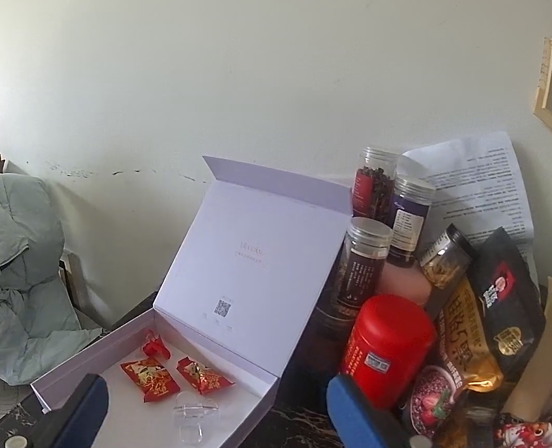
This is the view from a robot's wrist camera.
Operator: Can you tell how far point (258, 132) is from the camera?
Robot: Around 21.7 in.
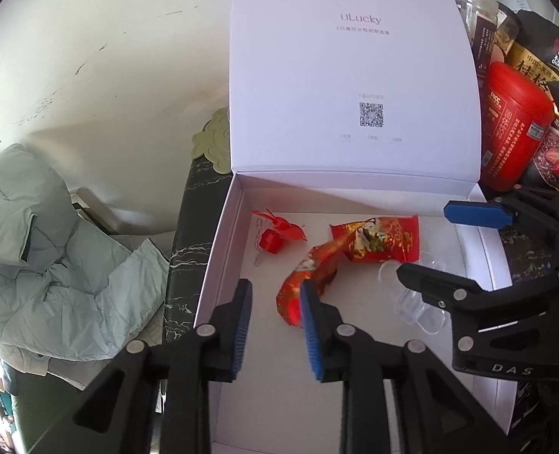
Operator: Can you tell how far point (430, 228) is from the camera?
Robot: Around 7.8 in.
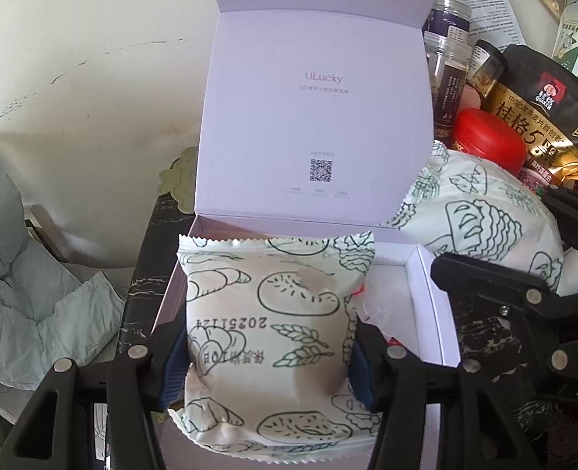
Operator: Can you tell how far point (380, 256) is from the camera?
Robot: Around 10.5 in.
